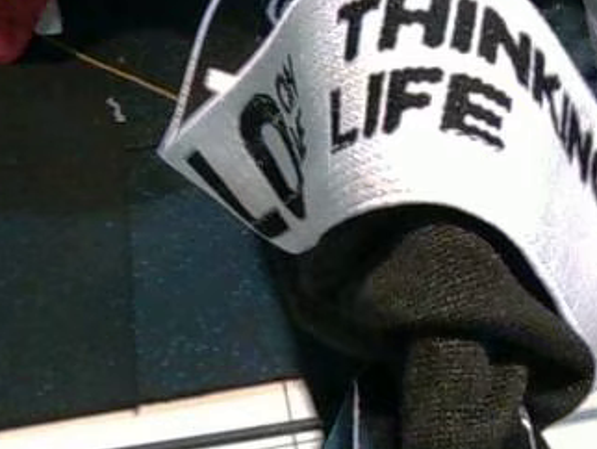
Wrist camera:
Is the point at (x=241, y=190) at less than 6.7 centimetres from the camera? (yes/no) No
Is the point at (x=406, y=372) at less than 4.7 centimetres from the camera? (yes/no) No
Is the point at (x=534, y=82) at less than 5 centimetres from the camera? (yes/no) No
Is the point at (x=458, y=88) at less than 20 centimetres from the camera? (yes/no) Yes
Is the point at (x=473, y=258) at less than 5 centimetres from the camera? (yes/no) No
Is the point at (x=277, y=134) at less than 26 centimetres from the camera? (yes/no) Yes
